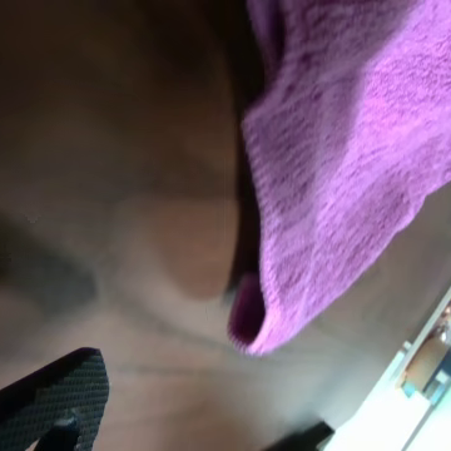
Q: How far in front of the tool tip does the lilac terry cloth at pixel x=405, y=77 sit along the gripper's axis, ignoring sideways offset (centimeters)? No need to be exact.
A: Roughly 8 cm.
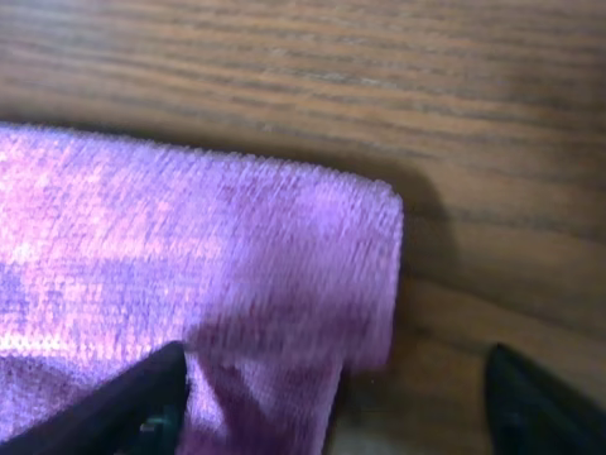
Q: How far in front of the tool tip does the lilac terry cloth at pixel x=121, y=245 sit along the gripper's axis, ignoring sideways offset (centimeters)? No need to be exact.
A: Roughly 2 cm.
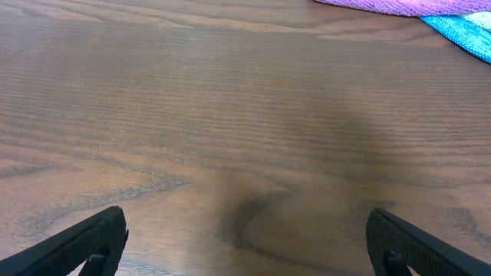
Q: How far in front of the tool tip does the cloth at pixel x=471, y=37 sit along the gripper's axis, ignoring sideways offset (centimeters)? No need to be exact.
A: Roughly 22 cm.
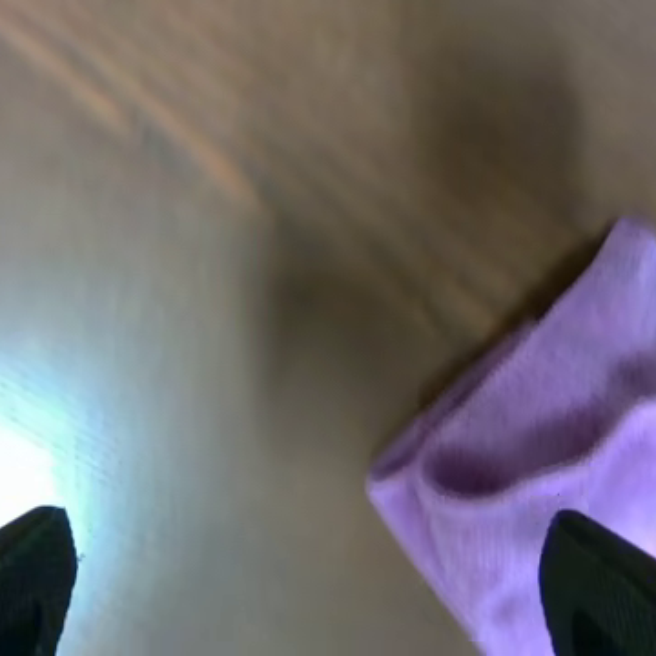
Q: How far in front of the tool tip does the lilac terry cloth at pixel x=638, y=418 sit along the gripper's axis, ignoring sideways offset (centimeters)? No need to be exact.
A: Roughly 9 cm.
